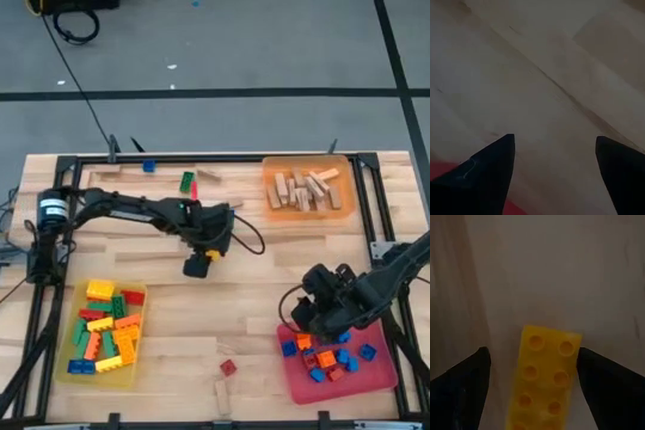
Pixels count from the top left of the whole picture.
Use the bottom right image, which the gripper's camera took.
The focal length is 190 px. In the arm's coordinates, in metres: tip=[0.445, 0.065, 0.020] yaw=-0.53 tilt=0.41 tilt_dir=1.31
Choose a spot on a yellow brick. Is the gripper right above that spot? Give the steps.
Yellow brick: pixel (544, 376)
Going straight down, the gripper lands at: (536, 357)
Gap right in the image: about 0.004 m
Gap up in the image: about -0.009 m
Image right, in the arm's axes = (cos(yaw), sin(yaw)) = (cos(-0.53), sin(-0.53)) = (0.863, -0.506)
Image up, in the arm's axes = (-sin(yaw), cos(yaw)) = (0.506, 0.863)
Move = gap right * image right + gap up * image up = 0.004 * (0.863, -0.506) + (-0.009) * (0.506, 0.863) = (-0.001, -0.010) m
Goal = tip + move = (0.445, 0.065) + (-0.001, -0.010) = (0.444, 0.055) m
Distance to move = sqrt((-0.001)^2 + (-0.010)^2) = 0.010 m
Lined up (within 0.02 m)? 0.010 < 0.02, so yes
